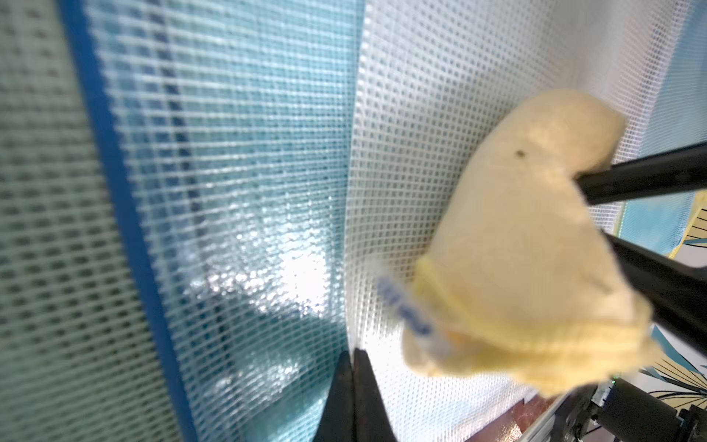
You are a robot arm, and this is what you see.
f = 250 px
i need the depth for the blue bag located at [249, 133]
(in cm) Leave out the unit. 5.8
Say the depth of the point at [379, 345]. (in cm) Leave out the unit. 10.4
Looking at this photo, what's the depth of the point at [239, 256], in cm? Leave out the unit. 6.6
